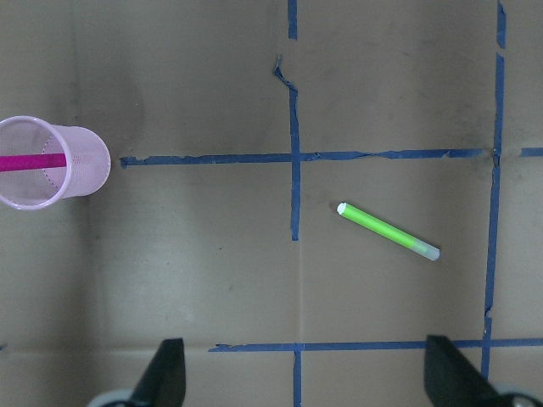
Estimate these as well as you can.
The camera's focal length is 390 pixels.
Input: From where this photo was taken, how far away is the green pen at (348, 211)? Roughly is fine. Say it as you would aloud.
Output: Four hundred sixty-two millimetres.
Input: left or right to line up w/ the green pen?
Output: Right.
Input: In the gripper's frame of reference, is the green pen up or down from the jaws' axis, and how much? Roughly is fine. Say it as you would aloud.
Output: Twenty-one millimetres up.
